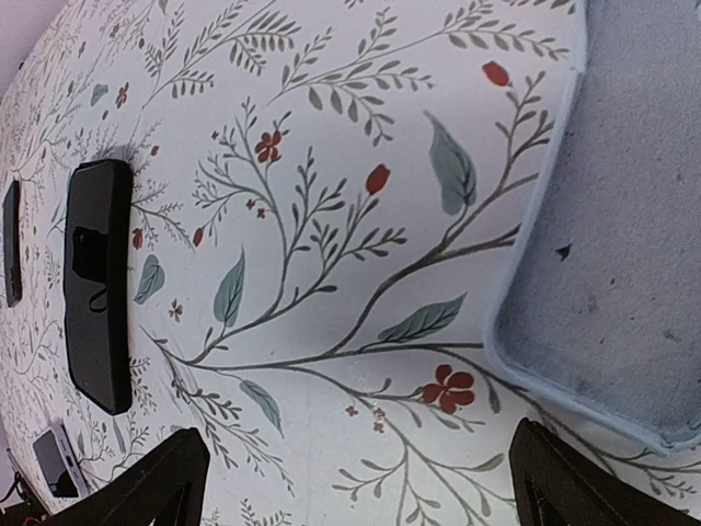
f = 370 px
1. To hide the phone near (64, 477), which half of the photo should you cover, the right or left?
left
2. Which side should I shove the phone from, right or left, so it slides out of the frame across the more distant side edge?
left
